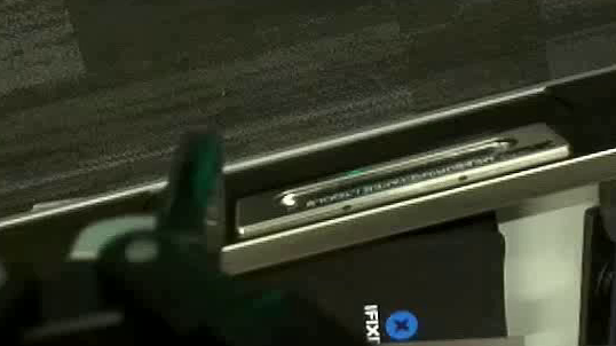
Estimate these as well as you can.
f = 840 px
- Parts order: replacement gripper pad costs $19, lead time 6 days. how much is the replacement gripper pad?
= The replacement gripper pad costs $19.
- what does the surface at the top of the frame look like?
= It's a dark, greyish-brown surface with a faint streaky texture.
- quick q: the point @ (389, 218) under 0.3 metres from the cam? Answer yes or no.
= no
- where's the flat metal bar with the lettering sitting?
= It's in a dark channel, between two metallic edges.
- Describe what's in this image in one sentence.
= A dim, blurry close-up shows a flat metal bar with lettering on it lying in a dark channel with metallic edges, with a dark gripper at the lower left and a black item marked IFIXIT-style with a blue logo below.
